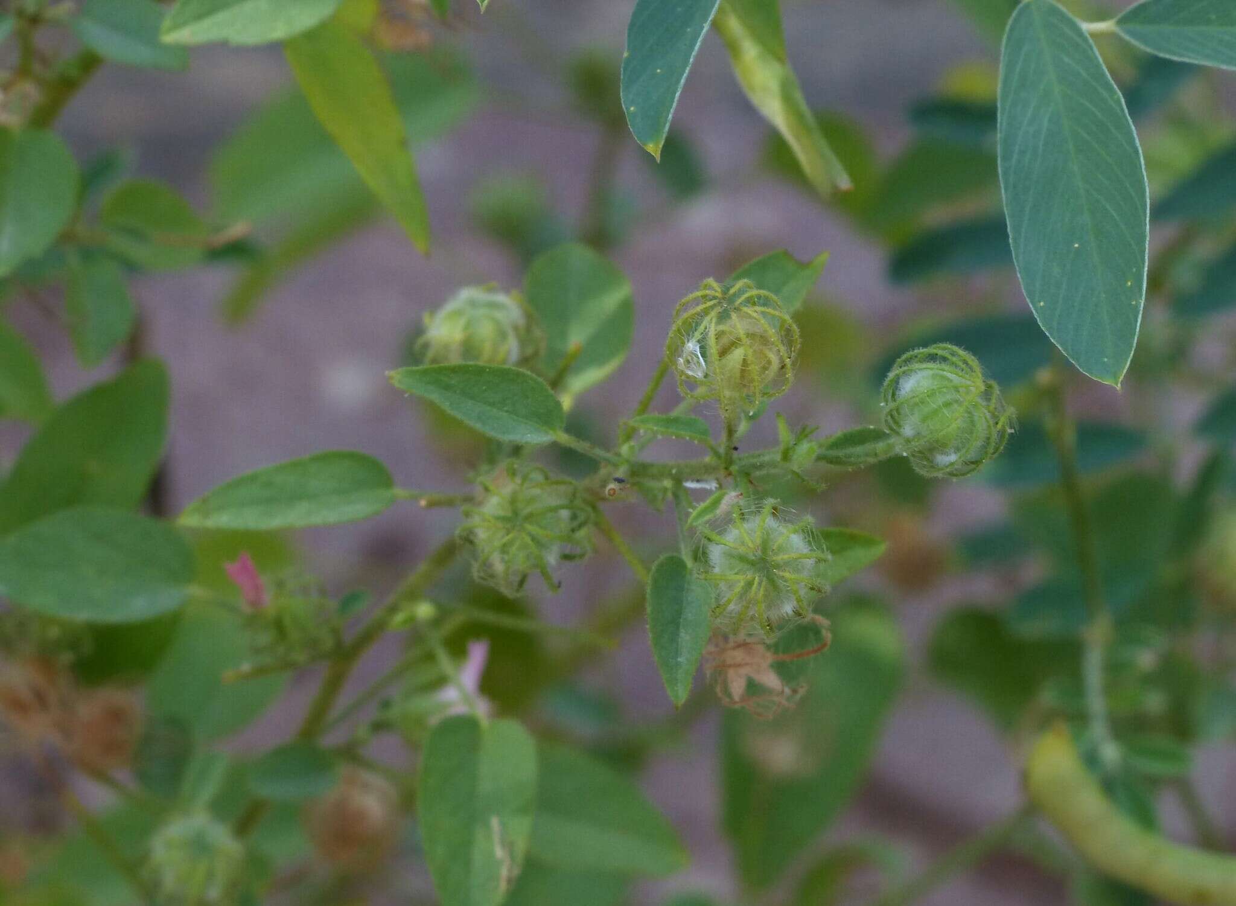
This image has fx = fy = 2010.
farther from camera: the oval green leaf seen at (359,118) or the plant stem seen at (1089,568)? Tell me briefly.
The plant stem is further.

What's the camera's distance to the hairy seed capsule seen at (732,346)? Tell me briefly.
Around 12.9 centimetres.

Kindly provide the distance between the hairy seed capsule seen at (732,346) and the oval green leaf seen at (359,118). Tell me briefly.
It comes to 3.5 centimetres.

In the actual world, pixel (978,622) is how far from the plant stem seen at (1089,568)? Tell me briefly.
I'd say 4.9 centimetres.

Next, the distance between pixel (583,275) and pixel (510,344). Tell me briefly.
Close to 1.5 centimetres.

